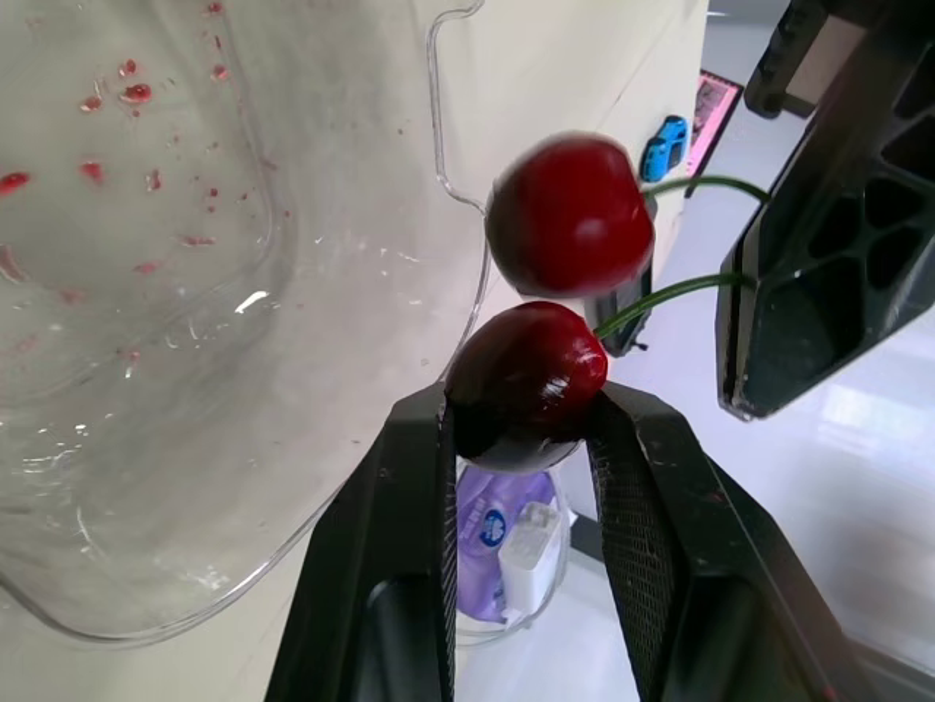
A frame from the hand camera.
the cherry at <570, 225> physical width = 1 in
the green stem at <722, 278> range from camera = 4 in
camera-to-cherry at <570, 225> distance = 4 in
